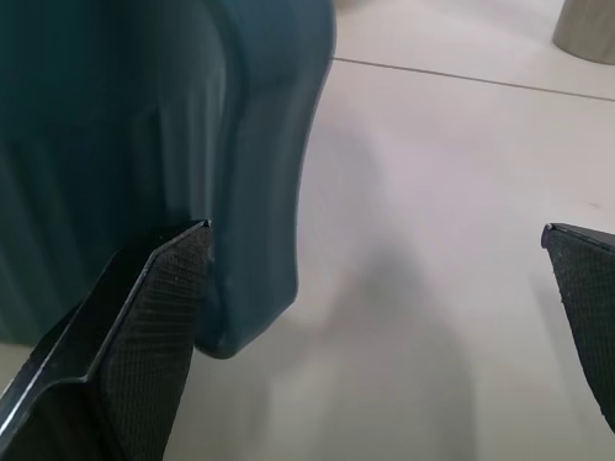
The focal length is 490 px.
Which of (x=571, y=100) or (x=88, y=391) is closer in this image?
(x=88, y=391)

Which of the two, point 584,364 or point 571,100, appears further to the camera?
point 571,100

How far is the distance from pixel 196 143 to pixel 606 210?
0.149 m

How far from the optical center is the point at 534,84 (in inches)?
9.27

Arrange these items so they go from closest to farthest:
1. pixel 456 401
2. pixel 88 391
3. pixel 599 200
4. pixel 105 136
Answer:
1. pixel 88 391
2. pixel 105 136
3. pixel 456 401
4. pixel 599 200

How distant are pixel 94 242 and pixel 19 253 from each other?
13 millimetres

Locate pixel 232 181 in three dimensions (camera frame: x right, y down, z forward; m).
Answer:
(-0.012, -0.008, 0.078)

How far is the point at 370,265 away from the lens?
13.7 centimetres

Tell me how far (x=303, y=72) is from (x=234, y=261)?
0.117ft

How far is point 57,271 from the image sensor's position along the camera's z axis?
92 millimetres

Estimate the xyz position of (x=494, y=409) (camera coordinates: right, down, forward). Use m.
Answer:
(0.042, 0.040, 0.111)

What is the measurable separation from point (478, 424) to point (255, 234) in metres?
0.067

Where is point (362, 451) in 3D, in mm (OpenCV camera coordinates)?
(12, 46, 103)

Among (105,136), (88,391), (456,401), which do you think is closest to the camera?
(88,391)

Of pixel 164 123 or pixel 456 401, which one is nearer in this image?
pixel 164 123

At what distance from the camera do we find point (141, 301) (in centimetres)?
6.5

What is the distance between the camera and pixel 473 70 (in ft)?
0.773

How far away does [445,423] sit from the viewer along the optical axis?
4.27 inches

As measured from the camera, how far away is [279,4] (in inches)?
2.35

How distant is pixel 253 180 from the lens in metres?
0.079

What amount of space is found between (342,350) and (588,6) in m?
0.246

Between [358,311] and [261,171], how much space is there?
61 mm

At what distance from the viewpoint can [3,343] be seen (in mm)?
111
